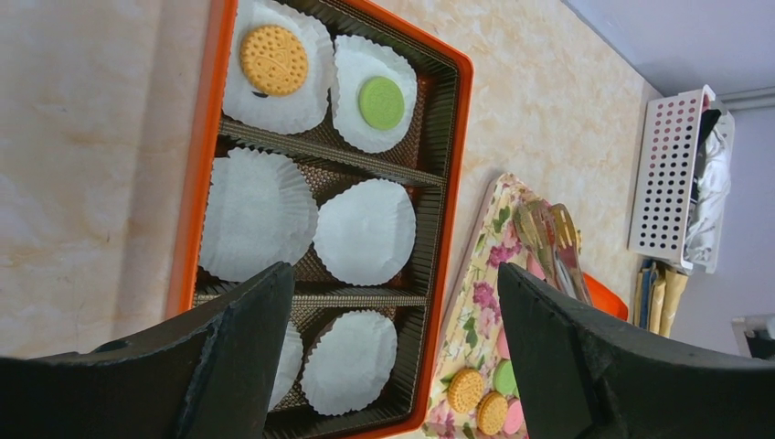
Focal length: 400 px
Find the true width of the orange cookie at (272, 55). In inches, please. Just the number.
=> 1.9
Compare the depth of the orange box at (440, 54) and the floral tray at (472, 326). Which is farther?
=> floral tray
